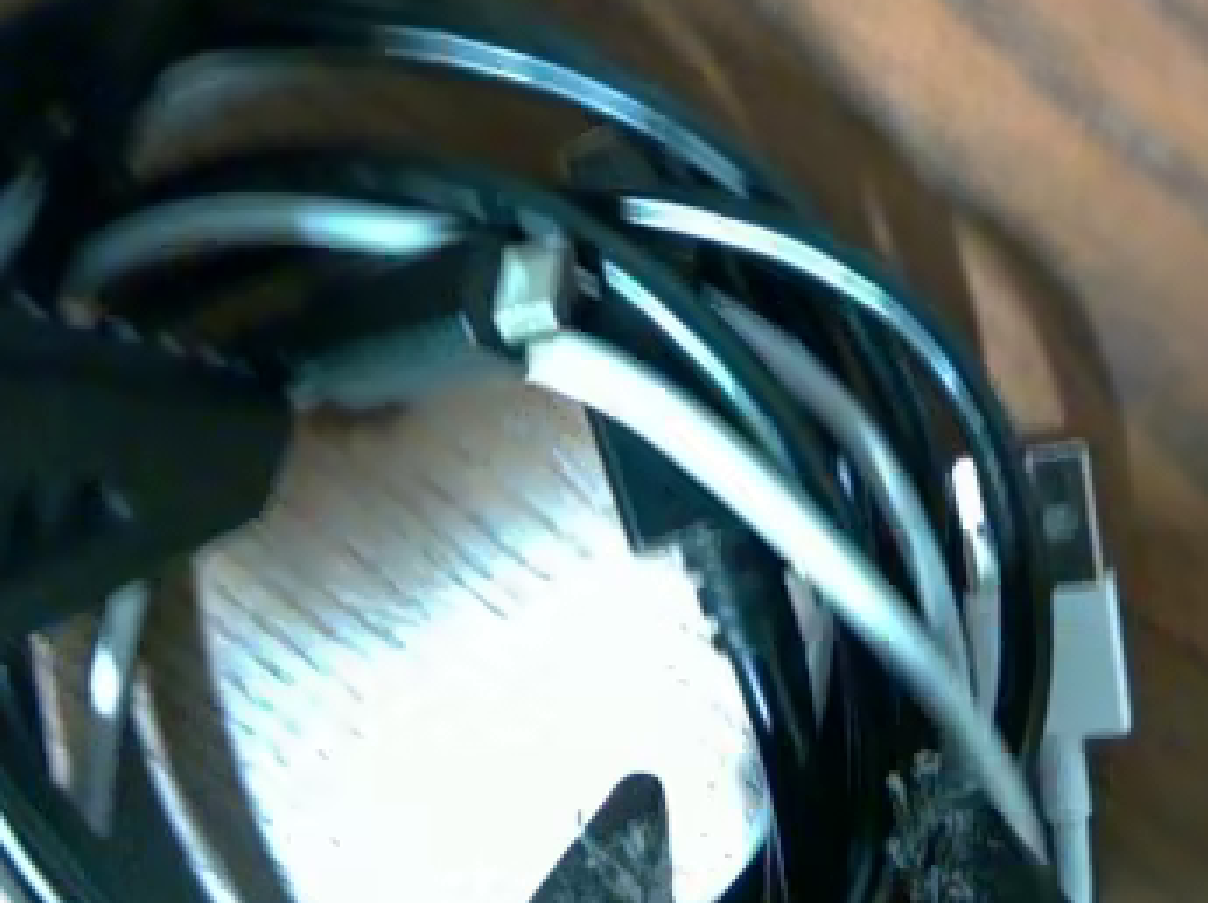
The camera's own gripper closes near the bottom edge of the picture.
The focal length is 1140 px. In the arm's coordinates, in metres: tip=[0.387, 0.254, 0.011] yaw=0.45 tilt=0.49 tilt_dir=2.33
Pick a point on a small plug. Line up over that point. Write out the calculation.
Small plug: pixel (1066, 614)
Going straight down, the gripper lands at: (778, 872)
Error right in the picture ~ 0.026 m
Error up in the picture ~ 0.023 m
Picture right, in the arm's axes = (cos(yaw), sin(yaw)) = (cos(0.45), sin(0.45)) = (0.900, 0.435)
Picture up, in the arm's axes = (-sin(yaw), cos(yaw)) = (-0.435, 0.900)
Move = error right * picture right + error up * picture up = 0.026 * (0.900, 0.435) + 0.023 * (-0.435, 0.900) = (0.013, 0.032) m
Goal = tip + move = (0.387, 0.254) + (0.013, 0.032) = (0.400, 0.286) m
Length of the move = sqrt(0.013**2 + 0.032**2) = 0.035 m
Lined up before moving (within 0.02 m)? 0.035 >= 0.02, so no
